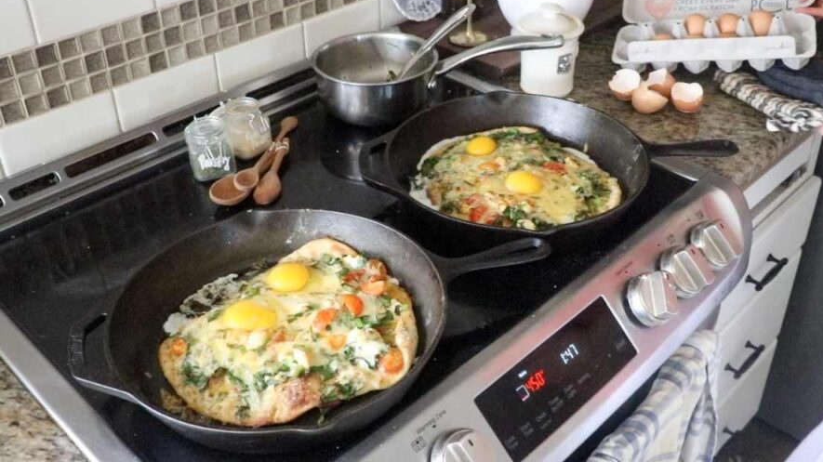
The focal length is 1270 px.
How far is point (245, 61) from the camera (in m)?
1.58
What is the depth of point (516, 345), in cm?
121.8
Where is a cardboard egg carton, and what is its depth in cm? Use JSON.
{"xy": [711, 2], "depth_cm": 179.5}
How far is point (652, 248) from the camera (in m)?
1.36
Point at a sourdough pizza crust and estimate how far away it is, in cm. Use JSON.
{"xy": [303, 386], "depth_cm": 113.9}
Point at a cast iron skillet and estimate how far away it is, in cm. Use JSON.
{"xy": [233, 257], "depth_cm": 130.2}
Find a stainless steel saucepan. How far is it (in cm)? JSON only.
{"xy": [378, 71], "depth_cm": 164.5}
